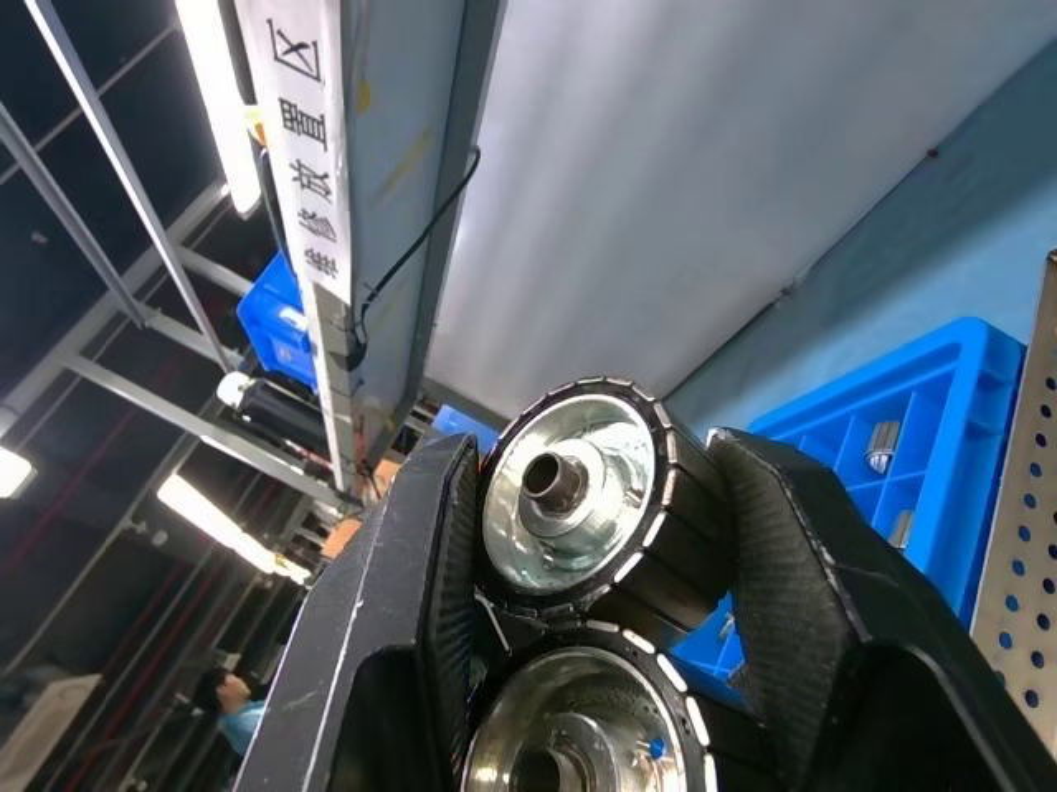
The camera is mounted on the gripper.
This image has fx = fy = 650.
Jaw opening for the metal roller at (606,527)? Tell me briefly.
Probably around 3.5 centimeters.

Let me know the depth of the metal roller at (606,527). Tell me briefly.
Around 8.1 centimeters.

